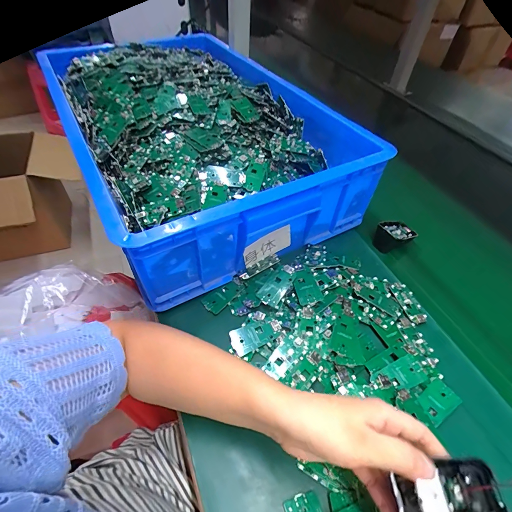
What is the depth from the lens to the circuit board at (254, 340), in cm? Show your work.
Opposite edges: (231, 346), (280, 325)
True span across the view ≈ 6.6 cm
Span in the image = √((280 − 231)² + (346 − 325)²) = 53 px
Focal length ≈ 310 px
Depth = focal length × true span / span in the image = 310 × 6.6 / 53 = 38.6 cm
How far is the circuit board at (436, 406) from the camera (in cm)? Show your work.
Opposite edges: (424, 413), (450, 388)
True span across the view ≈ 4.1 cm
Span in the image = √((450 − 424)² + (413 − 388)²) = 36 px
Depth = focal length × true span / span in the image = 310 × 4.1 / 36 = 35.3 cm
